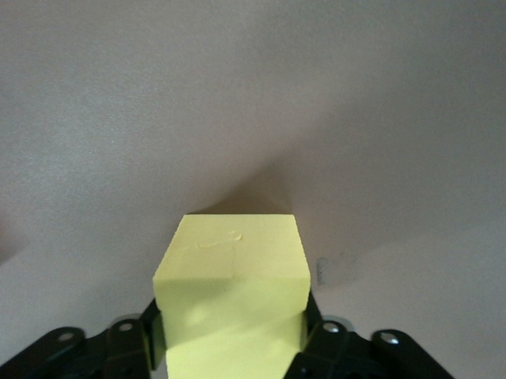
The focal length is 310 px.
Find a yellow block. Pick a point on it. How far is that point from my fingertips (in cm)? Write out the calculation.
Where the fingertips would meet: at (236, 308), depth: about 16.4 cm
Yellow block: at (231, 280), depth: about 12.2 cm
Ahead = object depth - fingertip depth = 12.2 - 16.4 = -4.2 cm
Right of the fingertips: about 0.1 cm
Down from the fingertips: about -2.7 cm
Straight-line distance = sqrt(ahead^2 + right^2 + down^2) = sqrt((-4.2)^2 + 0.1^2 + (-2.7)^2) = 5.0 cm
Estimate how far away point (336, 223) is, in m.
0.174
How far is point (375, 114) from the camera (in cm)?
15.2
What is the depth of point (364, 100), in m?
0.150
